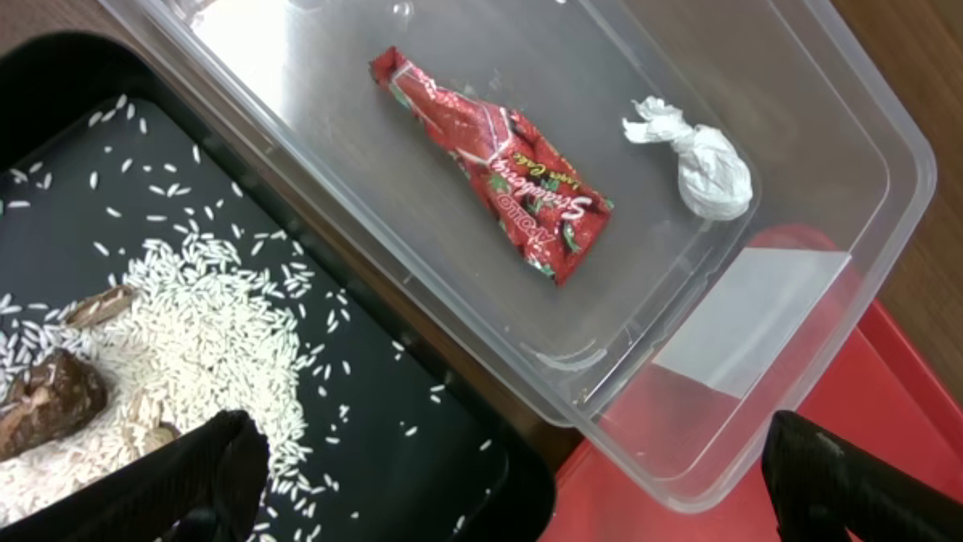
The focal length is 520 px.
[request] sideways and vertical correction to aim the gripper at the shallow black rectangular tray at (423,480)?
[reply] left: 4.3 centimeters, down: 13.4 centimeters
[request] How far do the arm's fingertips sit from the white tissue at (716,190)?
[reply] about 21.3 centimeters
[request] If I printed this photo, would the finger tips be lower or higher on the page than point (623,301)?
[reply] lower
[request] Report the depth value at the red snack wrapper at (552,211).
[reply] about 26.0 centimeters
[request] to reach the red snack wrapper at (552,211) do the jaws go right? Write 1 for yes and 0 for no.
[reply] 1
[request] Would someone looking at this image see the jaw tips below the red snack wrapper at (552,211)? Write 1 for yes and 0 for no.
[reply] 1
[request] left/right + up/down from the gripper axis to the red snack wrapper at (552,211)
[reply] right: 1.9 centimeters, down: 2.3 centimeters
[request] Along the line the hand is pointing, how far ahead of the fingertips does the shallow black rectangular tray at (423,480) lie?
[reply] about 10.5 centimeters
